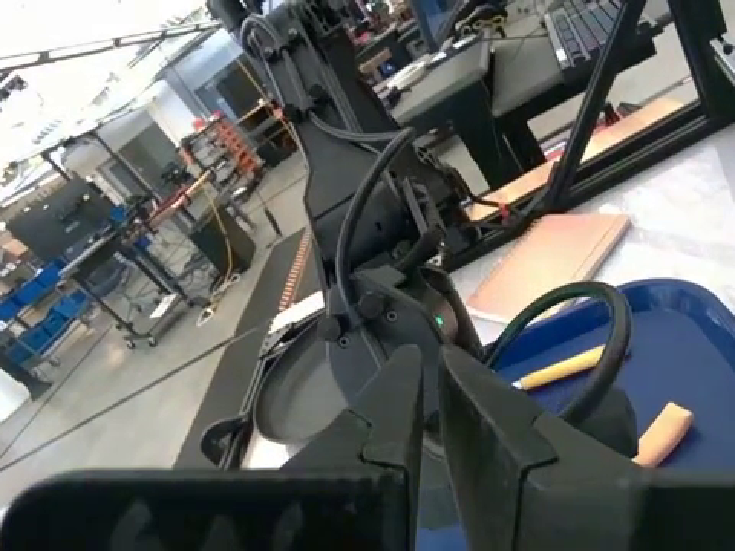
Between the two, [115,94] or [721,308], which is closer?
[721,308]

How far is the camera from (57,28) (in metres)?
4.360

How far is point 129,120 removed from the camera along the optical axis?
17.468 ft

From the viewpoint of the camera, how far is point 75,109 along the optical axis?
202.61 inches

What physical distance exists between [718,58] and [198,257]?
524.9cm

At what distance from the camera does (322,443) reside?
0.208 feet

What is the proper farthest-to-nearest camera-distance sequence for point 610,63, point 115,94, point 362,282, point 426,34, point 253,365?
point 115,94 → point 253,365 → point 426,34 → point 610,63 → point 362,282

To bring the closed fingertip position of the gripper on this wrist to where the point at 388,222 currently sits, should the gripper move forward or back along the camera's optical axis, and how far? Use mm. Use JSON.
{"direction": "forward", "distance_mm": 203}

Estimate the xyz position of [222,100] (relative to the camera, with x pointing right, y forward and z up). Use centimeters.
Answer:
(-162.4, 564.2, 197.2)

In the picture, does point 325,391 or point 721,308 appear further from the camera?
point 325,391

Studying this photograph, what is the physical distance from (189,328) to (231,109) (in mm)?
2636

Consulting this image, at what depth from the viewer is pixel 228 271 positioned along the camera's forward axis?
4.960 m

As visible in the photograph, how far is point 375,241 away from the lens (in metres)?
0.314

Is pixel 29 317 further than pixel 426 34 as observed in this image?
Yes

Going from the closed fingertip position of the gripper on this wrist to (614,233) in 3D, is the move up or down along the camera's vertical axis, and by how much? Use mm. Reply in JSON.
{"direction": "up", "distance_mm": 69}

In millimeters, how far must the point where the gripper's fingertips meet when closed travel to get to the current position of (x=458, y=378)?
23

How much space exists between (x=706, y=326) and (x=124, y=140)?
5.885 m

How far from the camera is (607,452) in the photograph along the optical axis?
0.194ft

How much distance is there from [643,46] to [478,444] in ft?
3.477

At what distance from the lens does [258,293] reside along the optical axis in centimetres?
414.8

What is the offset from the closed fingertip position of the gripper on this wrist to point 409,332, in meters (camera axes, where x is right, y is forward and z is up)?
(0.008, 0.141, -0.009)

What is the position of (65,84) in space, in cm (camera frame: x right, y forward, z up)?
(-307.4, 512.8, 193.9)

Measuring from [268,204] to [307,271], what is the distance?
2277mm

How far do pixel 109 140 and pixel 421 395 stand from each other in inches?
237.28

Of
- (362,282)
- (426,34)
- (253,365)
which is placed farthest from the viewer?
(253,365)

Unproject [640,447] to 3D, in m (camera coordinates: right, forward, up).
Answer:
(0.200, 0.352, -0.126)

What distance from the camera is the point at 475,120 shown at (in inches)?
41.20
